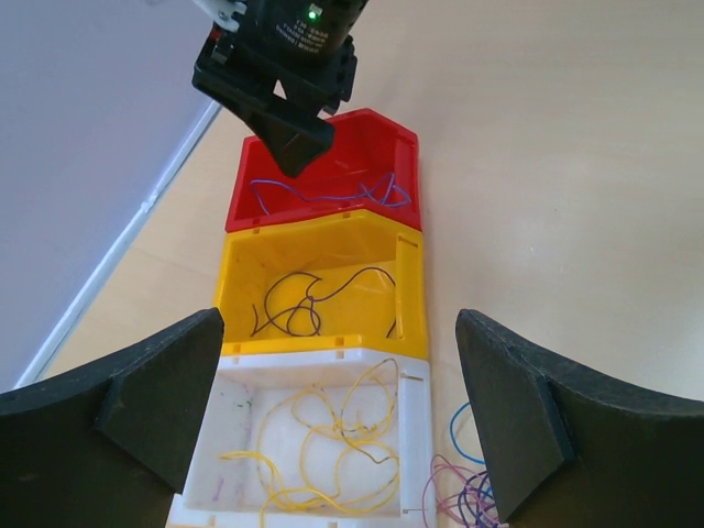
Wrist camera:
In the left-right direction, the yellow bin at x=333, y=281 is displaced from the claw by 1.5 cm left.
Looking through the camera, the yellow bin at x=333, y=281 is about 43.2 cm away.
